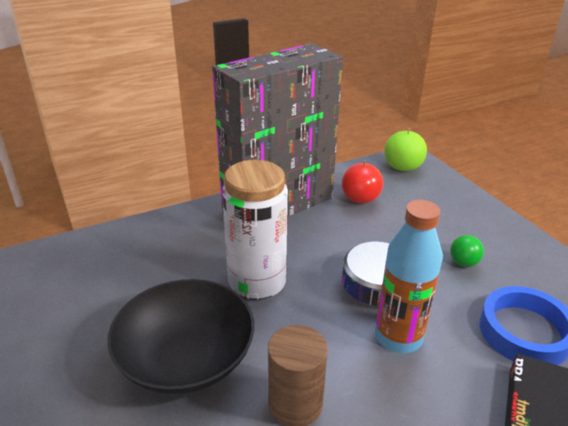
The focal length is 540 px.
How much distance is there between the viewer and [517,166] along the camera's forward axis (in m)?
2.364

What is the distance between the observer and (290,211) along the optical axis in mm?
764

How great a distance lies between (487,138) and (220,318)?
2.286 metres

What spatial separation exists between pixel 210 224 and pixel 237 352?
0.246 meters

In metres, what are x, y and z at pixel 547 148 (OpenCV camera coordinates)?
(1.219, -0.300, 2.505)

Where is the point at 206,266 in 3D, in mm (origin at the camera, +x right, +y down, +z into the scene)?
(-97, 67, 679)

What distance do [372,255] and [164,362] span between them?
26.6cm

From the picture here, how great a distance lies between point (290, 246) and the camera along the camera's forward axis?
2.344 ft

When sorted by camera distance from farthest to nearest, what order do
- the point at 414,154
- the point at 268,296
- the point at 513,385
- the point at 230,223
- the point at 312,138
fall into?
the point at 414,154 > the point at 312,138 > the point at 268,296 > the point at 230,223 > the point at 513,385

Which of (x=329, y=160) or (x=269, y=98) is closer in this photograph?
(x=269, y=98)

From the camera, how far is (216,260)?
68.8 centimetres

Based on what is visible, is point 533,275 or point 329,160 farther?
point 329,160

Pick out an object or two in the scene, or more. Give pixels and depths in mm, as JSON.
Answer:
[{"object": "ball", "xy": [466, 250], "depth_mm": 660}, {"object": "box", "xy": [282, 118], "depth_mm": 672}, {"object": "bowl", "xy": [181, 336], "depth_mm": 581}]

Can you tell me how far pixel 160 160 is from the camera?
194.5 cm

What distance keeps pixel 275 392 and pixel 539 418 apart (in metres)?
0.234

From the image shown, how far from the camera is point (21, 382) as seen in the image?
53.5cm

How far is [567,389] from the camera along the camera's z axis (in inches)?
19.77

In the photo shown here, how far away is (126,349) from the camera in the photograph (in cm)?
54.6
